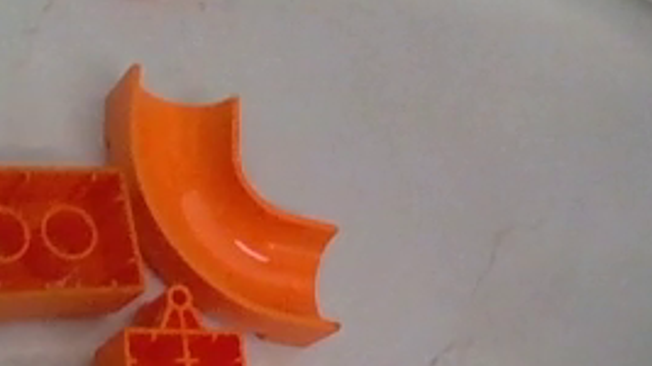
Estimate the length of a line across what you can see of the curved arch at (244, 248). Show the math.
Real span ≈ 8.5 cm
Edges: (120, 86), (316, 341)
Span in pixels = √((316 - 120)² + (341 - 86)²) = 322 px
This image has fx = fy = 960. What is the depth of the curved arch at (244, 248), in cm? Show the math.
Distance = focal length × real span / span in pixels = 960 × 8.5 / 322 = 25.3 cm
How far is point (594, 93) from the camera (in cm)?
39.6
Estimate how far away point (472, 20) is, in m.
0.362
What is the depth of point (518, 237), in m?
0.344
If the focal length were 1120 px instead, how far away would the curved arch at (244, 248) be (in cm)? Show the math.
Distance = focal length × real span / span in pixels = 1120 × 8.5 / 322 = 29.6 cm
